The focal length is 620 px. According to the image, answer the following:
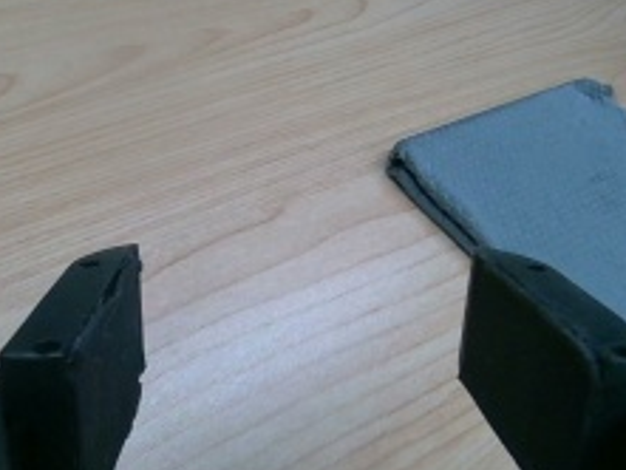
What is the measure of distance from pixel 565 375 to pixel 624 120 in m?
0.231

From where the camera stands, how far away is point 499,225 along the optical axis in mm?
206

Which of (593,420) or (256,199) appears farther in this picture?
(256,199)

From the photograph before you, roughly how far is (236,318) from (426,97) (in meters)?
0.136

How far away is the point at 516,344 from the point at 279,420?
0.247 feet

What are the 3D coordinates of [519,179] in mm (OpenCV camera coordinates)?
(72, -19, 226)

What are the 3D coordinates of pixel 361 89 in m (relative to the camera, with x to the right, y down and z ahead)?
(0.018, -0.057, 0.248)

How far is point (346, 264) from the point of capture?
0.603ft

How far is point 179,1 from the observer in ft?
0.859

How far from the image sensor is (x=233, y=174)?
198 mm

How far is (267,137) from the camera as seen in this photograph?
215 millimetres

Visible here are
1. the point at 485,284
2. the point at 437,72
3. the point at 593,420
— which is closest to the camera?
the point at 593,420

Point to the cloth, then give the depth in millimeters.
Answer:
(621, 239), 221 millimeters

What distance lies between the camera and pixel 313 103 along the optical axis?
0.769ft

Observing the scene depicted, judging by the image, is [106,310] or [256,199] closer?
[106,310]

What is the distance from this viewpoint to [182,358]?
0.489ft

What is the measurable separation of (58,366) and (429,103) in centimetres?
21.2

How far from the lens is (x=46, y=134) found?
0.190 metres
